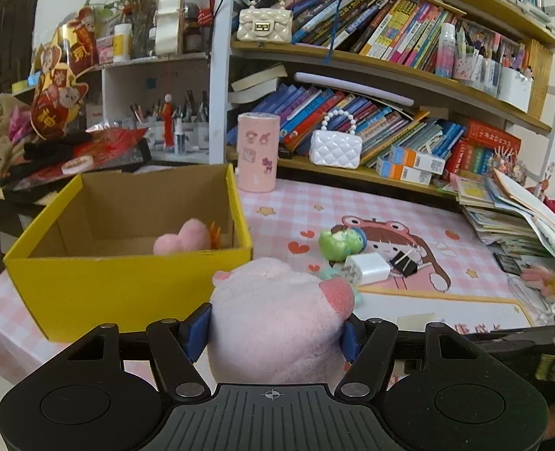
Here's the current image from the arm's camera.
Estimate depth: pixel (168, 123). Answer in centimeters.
65.2cm.
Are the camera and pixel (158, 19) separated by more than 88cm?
No.
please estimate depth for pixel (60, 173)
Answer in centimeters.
51.7cm.
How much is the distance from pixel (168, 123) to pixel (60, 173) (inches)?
11.9in.
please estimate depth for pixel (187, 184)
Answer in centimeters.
38.9cm.
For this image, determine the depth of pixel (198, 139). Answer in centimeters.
82.4cm.
